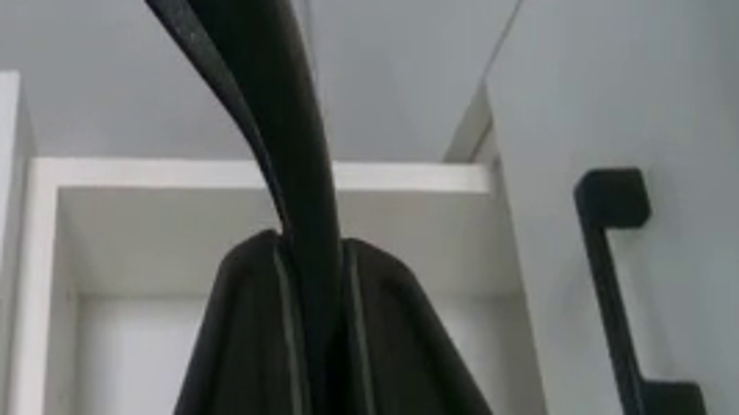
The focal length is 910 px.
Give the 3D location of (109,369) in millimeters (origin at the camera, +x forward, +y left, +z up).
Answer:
(546, 164, -101)

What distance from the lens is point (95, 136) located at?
3.426 ft

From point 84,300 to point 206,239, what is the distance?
0.108m

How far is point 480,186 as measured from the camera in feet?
1.687

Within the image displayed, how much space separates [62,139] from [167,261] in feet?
1.831

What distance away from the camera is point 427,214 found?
528mm

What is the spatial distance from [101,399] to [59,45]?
69.2 cm

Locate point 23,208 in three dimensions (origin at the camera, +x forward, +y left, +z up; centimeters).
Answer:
(46.2, 18.4, 0.0)

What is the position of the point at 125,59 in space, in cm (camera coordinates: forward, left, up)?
(110.8, 30.3, 18.3)

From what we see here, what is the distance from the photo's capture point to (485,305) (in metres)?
0.612

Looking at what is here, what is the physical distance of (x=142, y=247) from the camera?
20.86 inches

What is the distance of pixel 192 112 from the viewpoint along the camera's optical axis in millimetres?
1081

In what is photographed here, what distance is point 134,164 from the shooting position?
0.479 meters

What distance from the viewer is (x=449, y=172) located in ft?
1.679

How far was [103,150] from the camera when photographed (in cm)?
103.5
